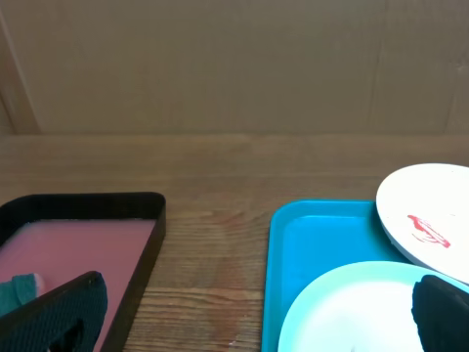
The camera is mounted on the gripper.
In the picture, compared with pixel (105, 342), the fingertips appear higher.
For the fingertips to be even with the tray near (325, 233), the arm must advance 22.1 cm.
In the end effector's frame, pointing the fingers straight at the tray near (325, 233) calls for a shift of 7.3 cm to the right and 14.1 cm down.
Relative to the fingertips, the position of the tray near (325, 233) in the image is higher.
